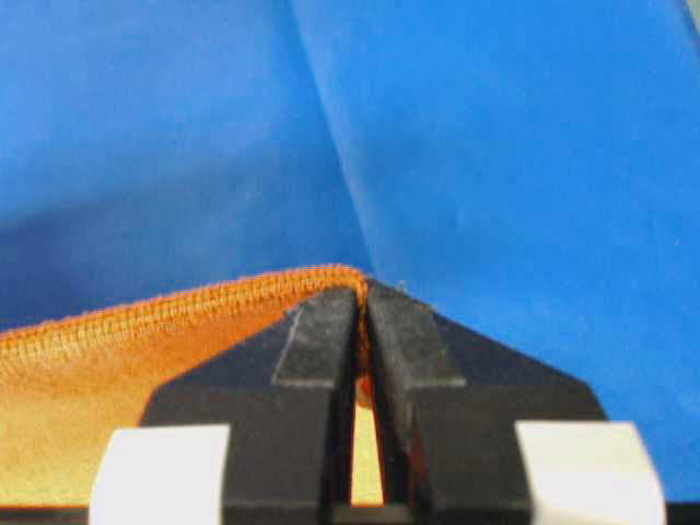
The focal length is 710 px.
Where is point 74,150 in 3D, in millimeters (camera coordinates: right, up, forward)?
(-104, 47, 274)

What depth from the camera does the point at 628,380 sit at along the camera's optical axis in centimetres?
28.2

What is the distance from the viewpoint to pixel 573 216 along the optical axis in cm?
29.8

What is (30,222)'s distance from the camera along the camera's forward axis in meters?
0.264

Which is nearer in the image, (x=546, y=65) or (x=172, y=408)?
(x=172, y=408)

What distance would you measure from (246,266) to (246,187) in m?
0.032

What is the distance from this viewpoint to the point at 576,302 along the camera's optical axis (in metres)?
0.288

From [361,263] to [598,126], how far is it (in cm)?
12.5

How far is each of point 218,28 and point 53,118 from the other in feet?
0.249

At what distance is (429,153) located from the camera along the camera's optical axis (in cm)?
29.6

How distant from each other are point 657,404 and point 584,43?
0.161 meters

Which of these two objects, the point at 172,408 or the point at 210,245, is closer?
the point at 172,408

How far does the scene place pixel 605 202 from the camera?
0.302m

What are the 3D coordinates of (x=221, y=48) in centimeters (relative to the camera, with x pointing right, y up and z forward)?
(-5.1, 9.3, 29.4)

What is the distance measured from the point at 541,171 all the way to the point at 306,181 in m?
0.100

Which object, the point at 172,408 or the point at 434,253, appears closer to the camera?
the point at 172,408

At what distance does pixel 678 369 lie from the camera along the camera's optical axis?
286 millimetres

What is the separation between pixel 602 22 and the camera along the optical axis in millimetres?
323

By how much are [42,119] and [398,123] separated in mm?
142

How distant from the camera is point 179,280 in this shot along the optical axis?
0.266m

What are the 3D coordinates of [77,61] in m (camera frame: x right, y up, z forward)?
(-0.107, 0.084, 0.283)
